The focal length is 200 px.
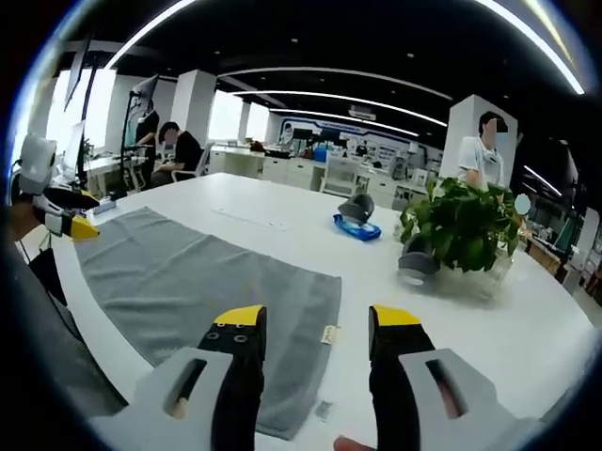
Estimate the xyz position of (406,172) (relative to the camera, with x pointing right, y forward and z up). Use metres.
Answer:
(1.708, 3.218, 0.849)

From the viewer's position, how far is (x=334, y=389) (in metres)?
0.18

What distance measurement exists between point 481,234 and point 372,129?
5958 millimetres

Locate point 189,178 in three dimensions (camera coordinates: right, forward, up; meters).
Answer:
(-1.378, 1.918, 0.472)

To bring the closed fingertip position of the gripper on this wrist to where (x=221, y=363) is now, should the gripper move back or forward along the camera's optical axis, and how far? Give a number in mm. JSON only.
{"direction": "back", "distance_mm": 76}

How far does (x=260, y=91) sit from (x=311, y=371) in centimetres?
644.9

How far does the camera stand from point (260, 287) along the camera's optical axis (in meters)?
0.34

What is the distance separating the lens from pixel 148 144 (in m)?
1.76

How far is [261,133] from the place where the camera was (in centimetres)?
599.7

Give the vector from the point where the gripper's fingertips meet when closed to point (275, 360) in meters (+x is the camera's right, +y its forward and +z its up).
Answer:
(-0.059, 0.083, -0.129)

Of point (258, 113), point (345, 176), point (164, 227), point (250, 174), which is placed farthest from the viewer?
point (258, 113)

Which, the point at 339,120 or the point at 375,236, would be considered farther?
the point at 339,120

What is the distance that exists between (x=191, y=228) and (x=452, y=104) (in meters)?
4.82

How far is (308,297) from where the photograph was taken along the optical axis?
13.55 inches

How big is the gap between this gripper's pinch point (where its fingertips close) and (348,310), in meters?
0.23

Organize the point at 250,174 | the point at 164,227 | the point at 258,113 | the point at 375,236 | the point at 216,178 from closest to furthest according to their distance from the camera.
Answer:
the point at 164,227, the point at 375,236, the point at 216,178, the point at 250,174, the point at 258,113

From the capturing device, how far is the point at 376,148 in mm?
5468

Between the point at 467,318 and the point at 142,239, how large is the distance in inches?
31.91

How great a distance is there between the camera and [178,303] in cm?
24.9

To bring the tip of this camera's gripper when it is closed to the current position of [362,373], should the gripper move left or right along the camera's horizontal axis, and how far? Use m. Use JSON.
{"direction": "right", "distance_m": 0.058}

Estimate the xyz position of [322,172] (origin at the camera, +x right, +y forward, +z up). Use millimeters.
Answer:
(162, 2940, 712)

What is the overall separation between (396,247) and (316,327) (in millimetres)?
436

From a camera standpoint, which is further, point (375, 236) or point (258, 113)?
point (258, 113)

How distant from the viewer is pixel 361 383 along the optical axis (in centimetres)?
18.8

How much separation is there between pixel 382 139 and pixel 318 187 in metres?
3.70

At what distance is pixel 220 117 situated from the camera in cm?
482.7

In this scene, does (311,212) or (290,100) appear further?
(290,100)
